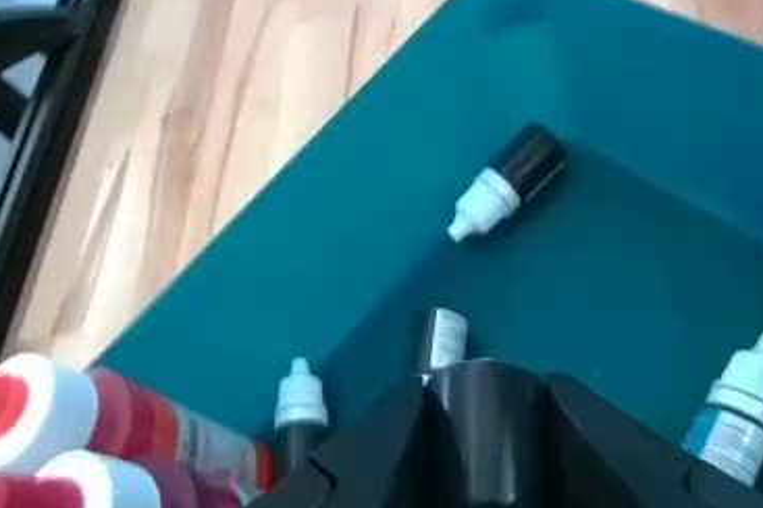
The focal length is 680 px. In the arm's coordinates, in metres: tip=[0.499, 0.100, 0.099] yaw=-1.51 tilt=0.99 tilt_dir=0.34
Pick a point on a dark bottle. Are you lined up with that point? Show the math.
Dark bottle: pixel (481, 440)
Where the gripper would land if it went straight down: (488, 409)
Gap right in the picture ≈ 0.003 m
Gap up in the picture ≈ -0.010 m
Picture right, in the arm's axes = (cos(yaw), sin(yaw)) = (cos(-1.51), sin(-1.51)) = (0.061, -0.998)
Picture up, in the arm's axes = (-sin(yaw), cos(yaw)) = (0.998, 0.061)
Move = gap right · picture right + gap up · picture up = 0.003 · (0.061, -0.998) + (-0.010) · (0.998, 0.061) = (-0.010, -0.004) m
Target = tip + move = (0.499, 0.100) + (-0.010, -0.004) = (0.489, 0.096) m
Distance to move = √((-0.010)² + (-0.004)²) = 0.011 m
Lined up (within 0.02 m)? 0.011 < 0.02, so yes
